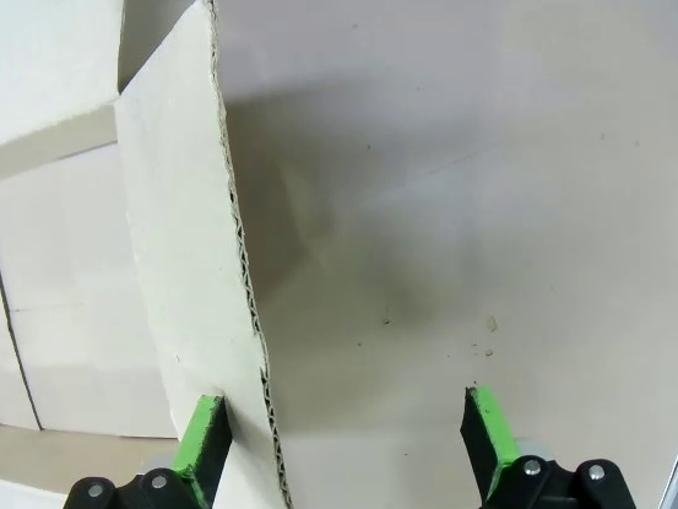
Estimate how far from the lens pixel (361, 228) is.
I'd estimate 30.2 cm.

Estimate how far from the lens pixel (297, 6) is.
I'd estimate 27.9 cm.

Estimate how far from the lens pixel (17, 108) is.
I'd estimate 20.8 cm.

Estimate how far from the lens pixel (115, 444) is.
I'd estimate 33.0 cm.

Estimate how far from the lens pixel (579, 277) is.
I'd estimate 29.5 cm.

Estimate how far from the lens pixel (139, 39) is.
I'd estimate 29.0 cm.

